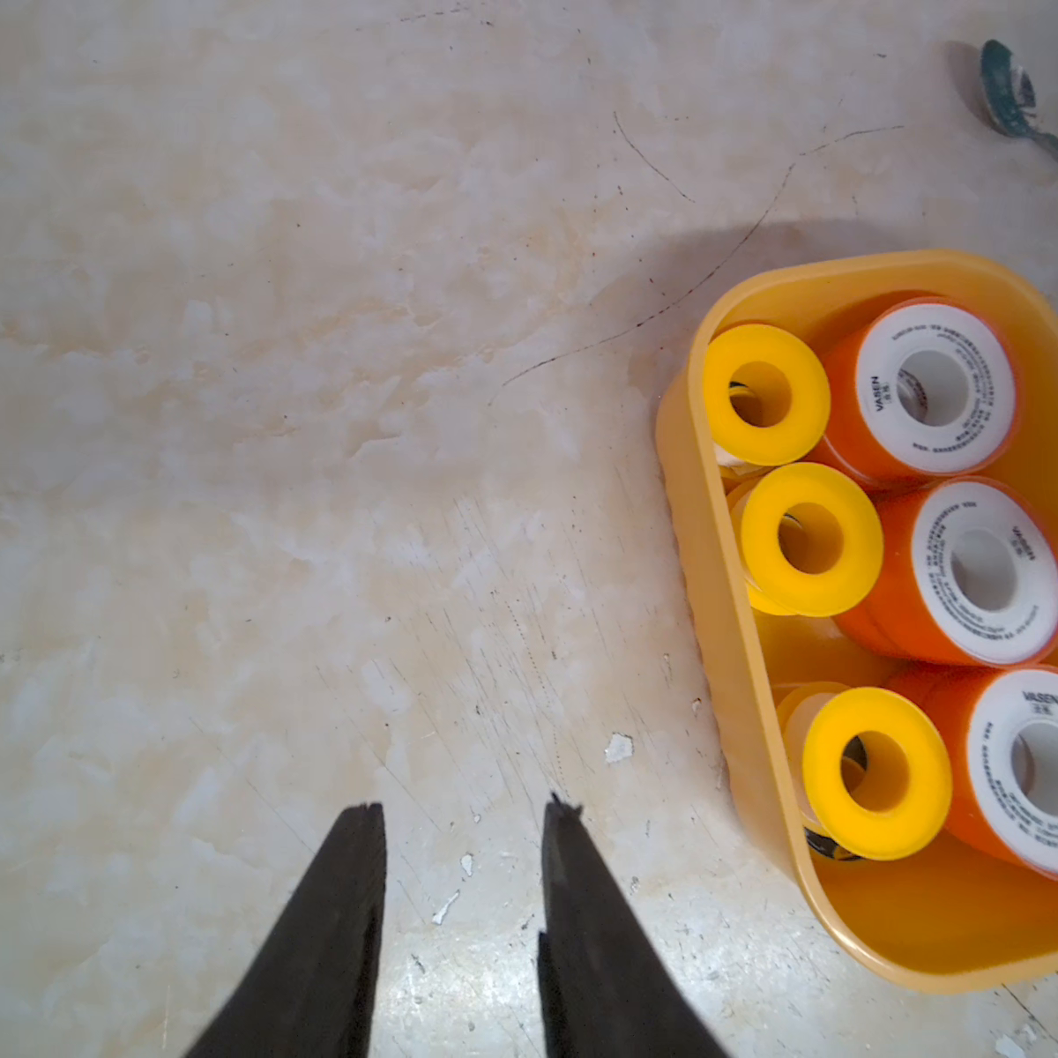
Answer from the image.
If you cut the picture in two and binned the half with the pink-handled spoon at (1009, 93), which half, left or right, did you bin? Return JSON.
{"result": "right"}

Turn this photo 90° to the right: does the pink-handled spoon at (1009, 93) end up above or below the yellow roll at (804, 519)? Return JSON.
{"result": "below"}

If the image's left-right axis were reversed, which side of the yellow roll at (804, 519) would the orange roll at (1056, 809) be on: left or right? Return JSON.
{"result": "left"}

Pulled directly away from the camera, would the orange roll at (1056, 809) lead the way ahead of the pink-handled spoon at (1009, 93)? Return JSON.
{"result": "no"}

